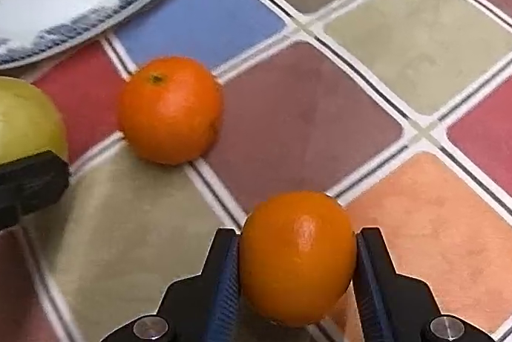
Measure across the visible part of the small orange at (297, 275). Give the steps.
Actual size: about 3.3 cm
Edges: (297, 192), (297, 326)
Size in pixels = 326 - 192 = 134 px
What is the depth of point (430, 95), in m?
0.182
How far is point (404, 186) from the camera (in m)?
0.161
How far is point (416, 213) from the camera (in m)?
0.155
